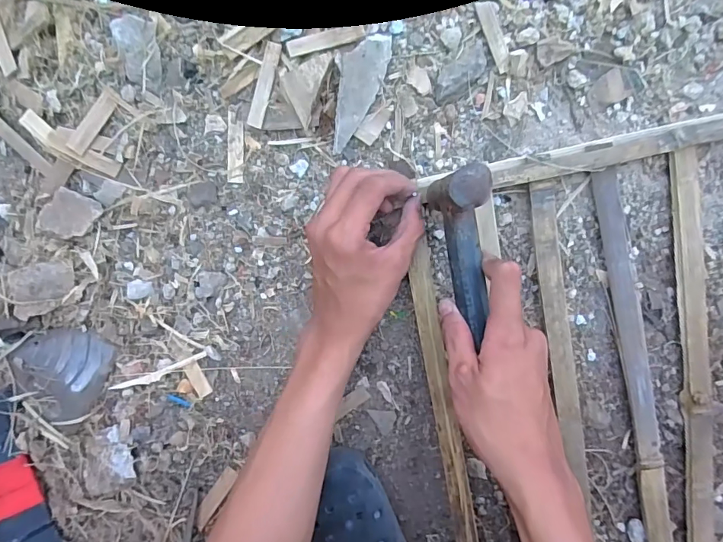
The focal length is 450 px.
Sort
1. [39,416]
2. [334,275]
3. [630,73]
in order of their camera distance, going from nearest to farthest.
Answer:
[334,275] < [630,73] < [39,416]

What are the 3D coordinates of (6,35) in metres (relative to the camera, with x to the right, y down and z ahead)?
(-0.320, -0.212, 0.398)

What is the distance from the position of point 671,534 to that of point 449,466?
0.232m

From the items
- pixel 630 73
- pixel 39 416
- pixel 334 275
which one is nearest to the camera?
pixel 334 275

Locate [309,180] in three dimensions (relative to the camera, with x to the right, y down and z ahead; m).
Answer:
(-0.049, -0.085, 0.422)

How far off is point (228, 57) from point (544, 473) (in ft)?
1.333

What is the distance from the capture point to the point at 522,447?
0.301m

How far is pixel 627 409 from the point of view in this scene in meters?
0.433

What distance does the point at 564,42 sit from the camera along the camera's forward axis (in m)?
0.383

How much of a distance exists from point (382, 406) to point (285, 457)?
12.6cm

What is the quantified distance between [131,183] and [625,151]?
43.1 centimetres

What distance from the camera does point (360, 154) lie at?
418mm

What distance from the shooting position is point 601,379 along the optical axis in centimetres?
43.5

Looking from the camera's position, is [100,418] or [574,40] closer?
[574,40]

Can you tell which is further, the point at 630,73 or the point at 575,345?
the point at 575,345

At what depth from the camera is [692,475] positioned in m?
0.432

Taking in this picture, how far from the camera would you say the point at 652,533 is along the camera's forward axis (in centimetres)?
44.2

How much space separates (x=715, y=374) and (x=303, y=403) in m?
0.383

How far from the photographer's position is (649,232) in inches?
16.20

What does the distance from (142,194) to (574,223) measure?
0.396m

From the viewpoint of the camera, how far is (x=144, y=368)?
0.433m

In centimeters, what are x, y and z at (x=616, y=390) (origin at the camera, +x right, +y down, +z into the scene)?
(24.1, 11.3, 43.5)

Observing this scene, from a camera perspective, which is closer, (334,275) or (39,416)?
(334,275)
